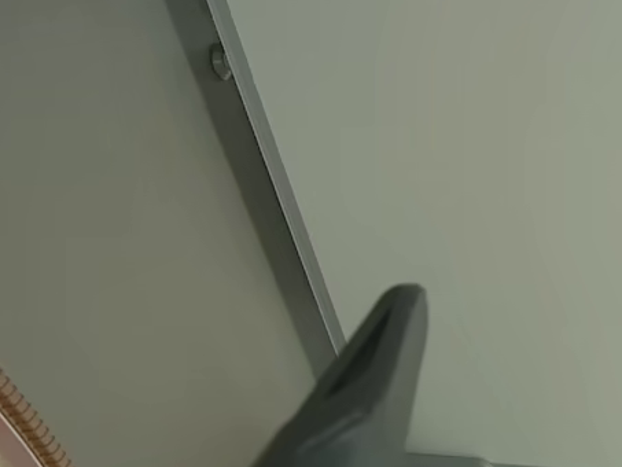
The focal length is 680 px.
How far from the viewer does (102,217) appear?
665 millimetres

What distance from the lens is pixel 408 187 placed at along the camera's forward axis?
0.70 metres

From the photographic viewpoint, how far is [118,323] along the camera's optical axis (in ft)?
2.23

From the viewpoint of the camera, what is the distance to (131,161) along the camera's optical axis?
0.69m

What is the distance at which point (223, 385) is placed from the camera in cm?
80.0

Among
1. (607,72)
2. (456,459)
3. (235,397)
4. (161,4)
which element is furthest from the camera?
(456,459)

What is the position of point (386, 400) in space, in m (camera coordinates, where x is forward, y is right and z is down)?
(0.089, 0.010, 0.022)

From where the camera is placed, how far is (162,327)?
724 millimetres

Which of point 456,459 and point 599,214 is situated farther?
point 456,459

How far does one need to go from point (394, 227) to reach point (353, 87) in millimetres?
156

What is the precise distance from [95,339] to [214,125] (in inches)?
10.19

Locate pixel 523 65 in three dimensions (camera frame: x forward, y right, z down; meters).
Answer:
(0.572, 0.181, -0.149)

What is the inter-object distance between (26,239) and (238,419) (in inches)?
12.75

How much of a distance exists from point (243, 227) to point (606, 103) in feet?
1.45

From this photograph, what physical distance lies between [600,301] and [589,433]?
219 mm

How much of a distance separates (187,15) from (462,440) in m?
0.60

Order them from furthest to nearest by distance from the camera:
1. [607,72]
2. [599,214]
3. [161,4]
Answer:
[161,4], [599,214], [607,72]

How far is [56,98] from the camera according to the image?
62.9 cm

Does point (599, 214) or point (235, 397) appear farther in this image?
point (235, 397)

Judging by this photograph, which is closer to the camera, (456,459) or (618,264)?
(618,264)

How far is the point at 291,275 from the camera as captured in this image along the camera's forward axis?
0.91 meters

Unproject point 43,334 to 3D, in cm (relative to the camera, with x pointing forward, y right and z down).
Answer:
(61.6, -20.1, 8.0)

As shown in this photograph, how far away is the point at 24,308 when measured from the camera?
1.978ft
